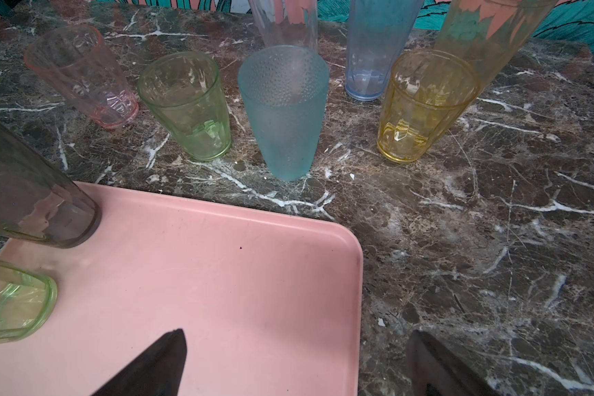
Which side of the tall amber tumbler at pixel (487, 29), right or left, should a spoon go if it must sit between the tall amber tumbler at pixel (487, 29) and the frosted teal tumbler at pixel (291, 66) in the picture? Left.
For someone facing the camera, would it be right to tell them the tall amber tumbler at pixel (487, 29) is on their left compared to the frosted teal tumbler at pixel (291, 66)? Yes.
